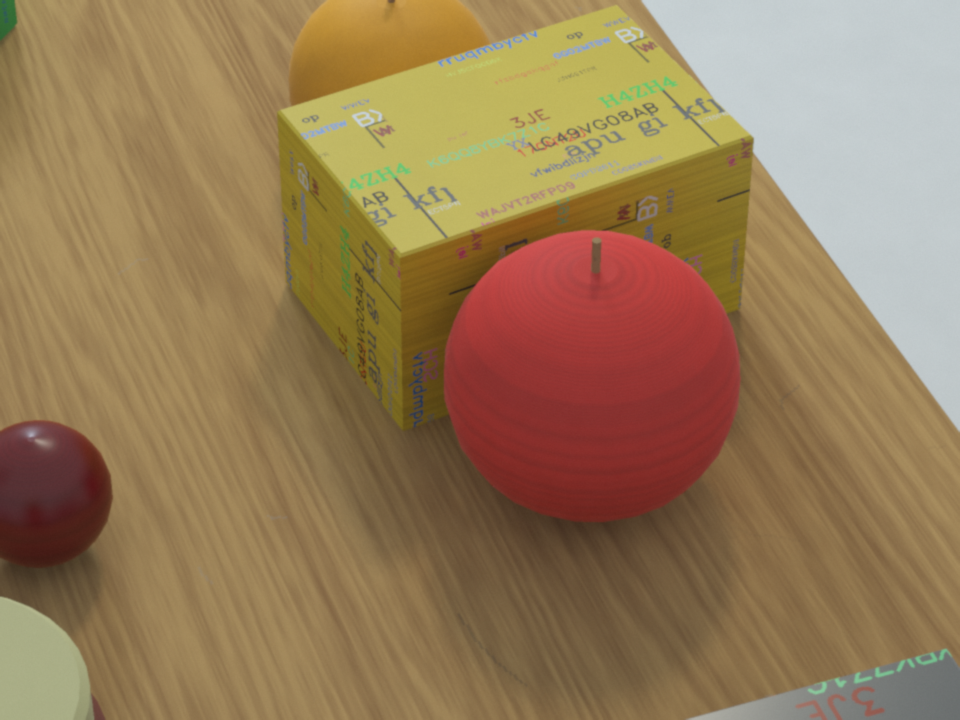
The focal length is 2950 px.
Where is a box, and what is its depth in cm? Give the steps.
Location: (498, 185)
Endpoints: (291, 287), (750, 134)
Span in the image = √((750 − 291)² + (287 − 134)²) = 484 px
True span ≈ 14.7 cm
Depth = focal length × true span ÷ span in the image = 2950 × 14.7 ÷ 484 = 89.6 cm
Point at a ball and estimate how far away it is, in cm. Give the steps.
Location: (50, 493)
Endpoints: (56, 422), (56, 565)
Span in the image = 565 − 422 = 143 px
True span ≈ 3.8 cm
Depth = focal length × true span ÷ span in the image = 2950 × 3.8 ÷ 143 = 78.4 cm
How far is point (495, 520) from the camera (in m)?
0.817
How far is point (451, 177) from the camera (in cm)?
82.7
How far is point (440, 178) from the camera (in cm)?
82.7
